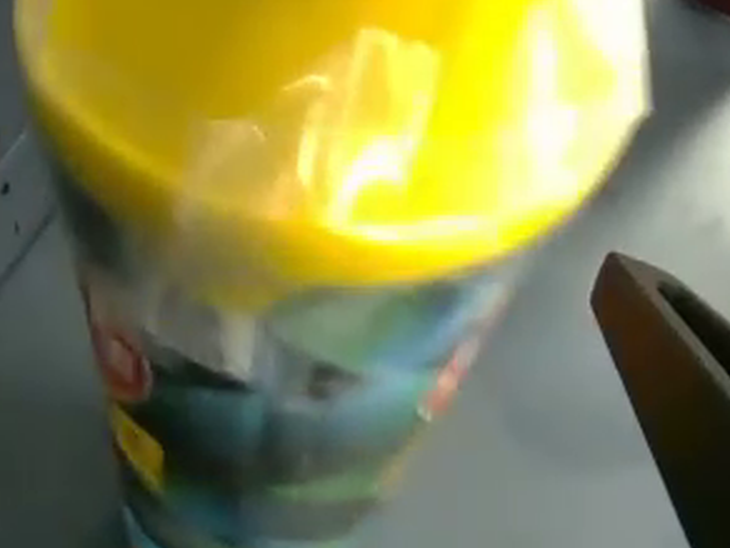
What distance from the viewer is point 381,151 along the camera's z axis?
0.084m

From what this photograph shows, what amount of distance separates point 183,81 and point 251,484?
77mm

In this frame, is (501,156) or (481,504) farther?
(481,504)

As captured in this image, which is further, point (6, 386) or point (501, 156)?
point (6, 386)

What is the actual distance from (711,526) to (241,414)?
0.061 meters

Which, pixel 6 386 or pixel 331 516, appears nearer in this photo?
pixel 331 516

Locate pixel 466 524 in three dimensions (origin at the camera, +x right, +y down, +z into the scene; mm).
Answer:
(32, 83, 279)

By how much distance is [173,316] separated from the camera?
10.1 centimetres

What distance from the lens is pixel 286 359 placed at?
103 mm

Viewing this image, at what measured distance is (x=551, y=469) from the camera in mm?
295

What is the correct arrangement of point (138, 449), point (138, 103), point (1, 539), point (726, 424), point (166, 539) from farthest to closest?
point (1, 539) → point (166, 539) → point (138, 449) → point (726, 424) → point (138, 103)

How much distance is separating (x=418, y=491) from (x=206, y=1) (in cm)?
22.4

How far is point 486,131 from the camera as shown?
0.088m

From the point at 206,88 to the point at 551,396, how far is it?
0.252m

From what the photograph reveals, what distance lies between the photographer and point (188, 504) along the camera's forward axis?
6.02 inches

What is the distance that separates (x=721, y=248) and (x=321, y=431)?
11.38 inches

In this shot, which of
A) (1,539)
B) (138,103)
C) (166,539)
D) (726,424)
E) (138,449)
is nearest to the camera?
(138,103)

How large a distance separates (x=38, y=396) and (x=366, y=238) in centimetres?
23.3

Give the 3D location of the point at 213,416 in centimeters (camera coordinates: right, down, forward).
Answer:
(-2.3, 2.1, 11.9)

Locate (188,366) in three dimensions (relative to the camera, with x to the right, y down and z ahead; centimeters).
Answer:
(-2.4, 1.3, 10.9)

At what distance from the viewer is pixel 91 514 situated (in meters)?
0.259

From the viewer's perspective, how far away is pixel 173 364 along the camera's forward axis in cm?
11.0

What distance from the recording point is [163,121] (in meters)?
0.083
